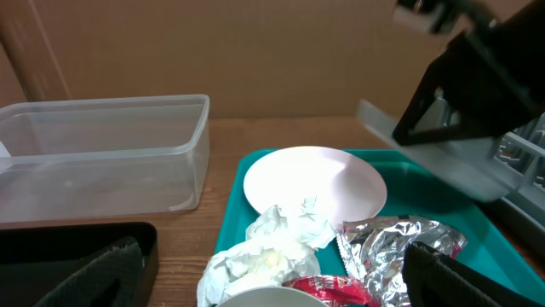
What 3D move, in the hand's own frame, puts the fingertips on the white napkin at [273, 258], in centimeters? Answer: Right: 0.0 centimeters, down: 11.5 centimeters and forward: 10.5 centimeters
What 3D move, in the hand's own frame, puts the fingertips on the red wrapper, in centimeters? Answer: Right: 5.7 centimeters, down: 13.7 centimeters and forward: 9.1 centimeters
